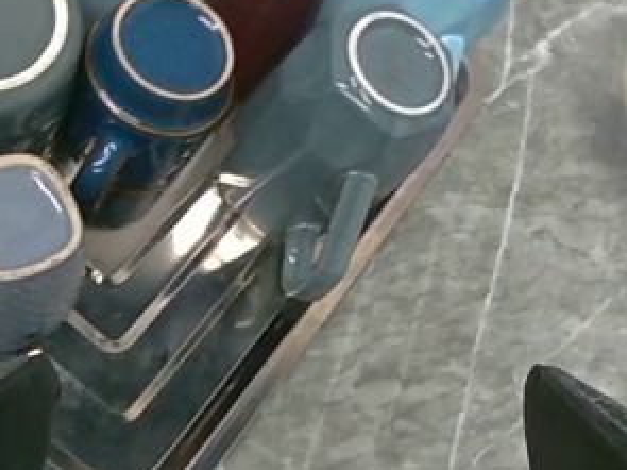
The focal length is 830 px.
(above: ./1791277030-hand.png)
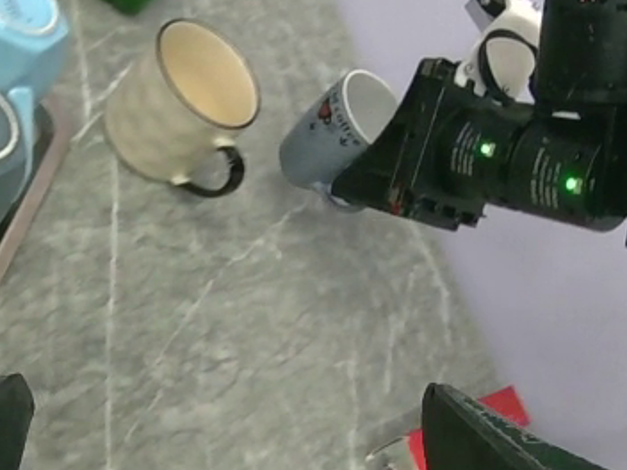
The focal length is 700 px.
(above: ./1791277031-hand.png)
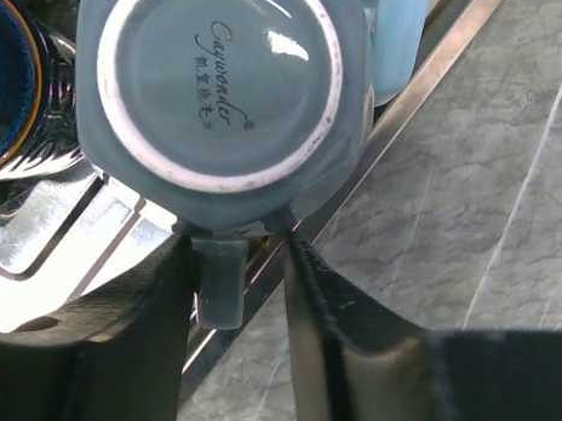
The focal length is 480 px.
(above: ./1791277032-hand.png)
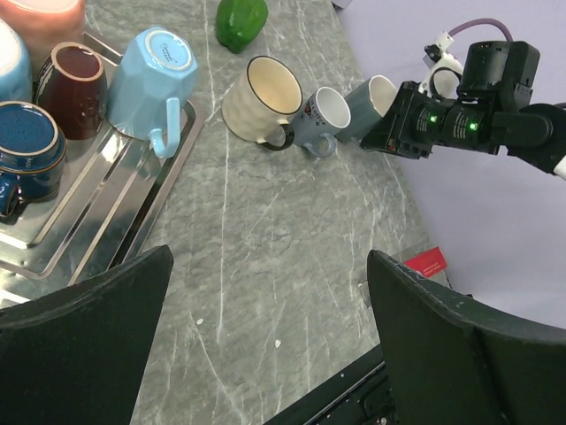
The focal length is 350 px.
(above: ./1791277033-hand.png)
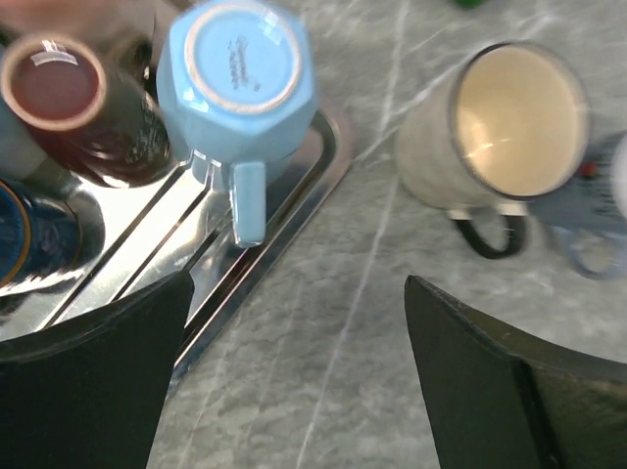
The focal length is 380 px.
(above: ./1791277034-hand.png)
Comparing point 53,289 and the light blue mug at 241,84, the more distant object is point 53,289.
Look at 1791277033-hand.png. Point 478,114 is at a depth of 40.6 centimetres.
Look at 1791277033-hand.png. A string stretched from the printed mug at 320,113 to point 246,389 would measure 36.9 centimetres.
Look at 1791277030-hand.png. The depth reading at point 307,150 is 35.3 centimetres.
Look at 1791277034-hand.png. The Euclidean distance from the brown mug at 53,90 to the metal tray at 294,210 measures 15.0 centimetres.
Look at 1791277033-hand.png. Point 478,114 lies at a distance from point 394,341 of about 38.8 centimetres.
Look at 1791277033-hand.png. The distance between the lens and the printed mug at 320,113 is 49.1 centimetres.
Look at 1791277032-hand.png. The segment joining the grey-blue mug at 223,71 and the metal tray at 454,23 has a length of 14.7 centimetres.
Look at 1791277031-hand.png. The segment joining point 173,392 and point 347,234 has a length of 27.7 centimetres.
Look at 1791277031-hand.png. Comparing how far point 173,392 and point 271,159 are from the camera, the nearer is point 173,392.
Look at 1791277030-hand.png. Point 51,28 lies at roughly 30.8 centimetres from the camera.
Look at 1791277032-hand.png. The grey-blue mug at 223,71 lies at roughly 8.9 centimetres from the camera.
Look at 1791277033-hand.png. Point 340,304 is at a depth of 51.4 centimetres.
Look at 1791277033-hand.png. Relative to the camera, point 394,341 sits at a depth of 11.2 centimetres.
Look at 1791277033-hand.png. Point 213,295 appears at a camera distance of 40.8 centimetres.
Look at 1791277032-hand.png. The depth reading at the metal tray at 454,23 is 19.8 centimetres.
